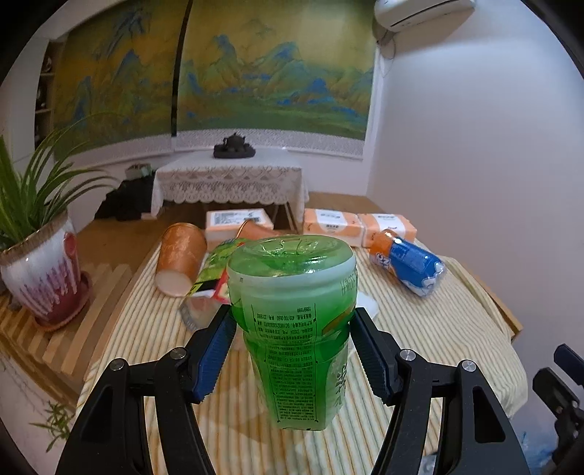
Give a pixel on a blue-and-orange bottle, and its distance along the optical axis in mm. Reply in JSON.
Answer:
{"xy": [406, 261], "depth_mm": 312}

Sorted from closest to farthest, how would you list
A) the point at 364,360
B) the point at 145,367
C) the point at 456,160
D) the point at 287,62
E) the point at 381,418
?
the point at 145,367 → the point at 364,360 → the point at 381,418 → the point at 456,160 → the point at 287,62

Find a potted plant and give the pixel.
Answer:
[43,270]

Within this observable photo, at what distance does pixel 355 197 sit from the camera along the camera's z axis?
1.805 m

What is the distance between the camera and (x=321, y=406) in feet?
0.337

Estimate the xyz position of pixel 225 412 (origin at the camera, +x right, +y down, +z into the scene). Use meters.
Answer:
(-0.060, 0.146, 0.154)

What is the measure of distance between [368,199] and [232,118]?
1.284 meters

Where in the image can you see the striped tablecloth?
(255, 449)

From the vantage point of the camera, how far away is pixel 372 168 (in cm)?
172.2

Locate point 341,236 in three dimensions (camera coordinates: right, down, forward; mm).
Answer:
(91, -22, 410)

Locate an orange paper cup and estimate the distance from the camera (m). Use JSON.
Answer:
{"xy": [180, 255], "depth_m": 0.259}

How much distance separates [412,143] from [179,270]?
1.467 metres

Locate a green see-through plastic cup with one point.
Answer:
(295, 328)

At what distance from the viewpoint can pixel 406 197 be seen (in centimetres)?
130.7

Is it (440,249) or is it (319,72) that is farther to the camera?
(319,72)

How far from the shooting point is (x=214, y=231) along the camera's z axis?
0.350 m

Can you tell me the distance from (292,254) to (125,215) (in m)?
1.459

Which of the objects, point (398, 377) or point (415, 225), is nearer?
point (398, 377)

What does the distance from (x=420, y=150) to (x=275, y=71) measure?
3.749 ft

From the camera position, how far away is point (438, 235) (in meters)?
1.027

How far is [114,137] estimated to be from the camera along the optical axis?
1.226 metres

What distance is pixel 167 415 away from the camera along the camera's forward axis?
0.042m
